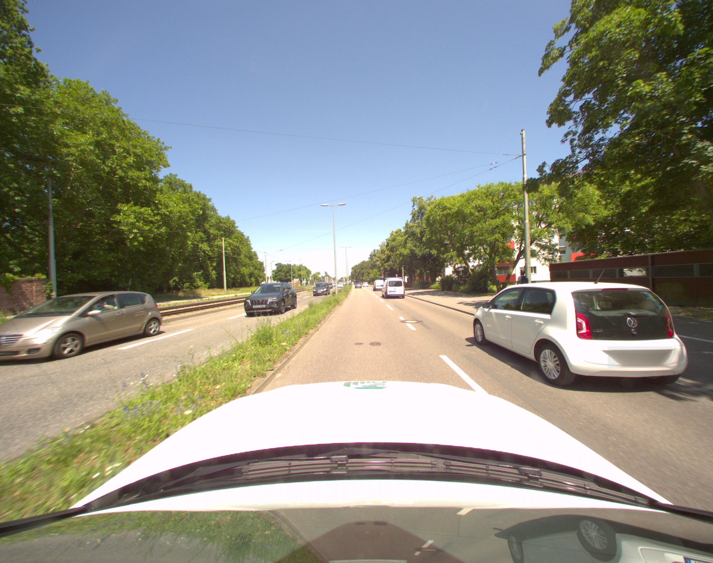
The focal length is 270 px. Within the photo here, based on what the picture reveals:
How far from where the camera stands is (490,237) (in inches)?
716

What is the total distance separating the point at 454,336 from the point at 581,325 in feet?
12.8

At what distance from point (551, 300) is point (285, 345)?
196 inches

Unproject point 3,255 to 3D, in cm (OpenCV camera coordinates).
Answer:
(-2444, -165, 1820)

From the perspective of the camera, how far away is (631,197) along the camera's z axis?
34.5 feet

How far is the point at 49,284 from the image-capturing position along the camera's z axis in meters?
18.8

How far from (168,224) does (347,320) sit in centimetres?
2625

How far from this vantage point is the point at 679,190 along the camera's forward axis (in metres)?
9.19

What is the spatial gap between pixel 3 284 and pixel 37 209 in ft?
18.0

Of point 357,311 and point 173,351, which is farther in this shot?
point 357,311

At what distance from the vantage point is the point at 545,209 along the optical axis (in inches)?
732

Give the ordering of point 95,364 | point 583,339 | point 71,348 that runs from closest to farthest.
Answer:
point 583,339 < point 95,364 < point 71,348

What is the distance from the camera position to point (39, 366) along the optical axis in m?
5.62

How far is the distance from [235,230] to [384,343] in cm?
5741

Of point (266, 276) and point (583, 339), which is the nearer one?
point (583, 339)

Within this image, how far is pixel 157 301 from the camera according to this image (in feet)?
32.1

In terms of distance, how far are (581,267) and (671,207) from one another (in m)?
6.13

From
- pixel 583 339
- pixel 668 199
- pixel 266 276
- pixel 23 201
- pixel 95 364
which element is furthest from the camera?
pixel 266 276

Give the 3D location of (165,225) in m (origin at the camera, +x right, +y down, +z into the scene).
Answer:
(-19.37, -5.28, 26.32)

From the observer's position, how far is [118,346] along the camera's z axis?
24.4 feet

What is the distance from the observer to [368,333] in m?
7.87

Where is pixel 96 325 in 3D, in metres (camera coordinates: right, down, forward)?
(-7.13, 1.21, 7.19)
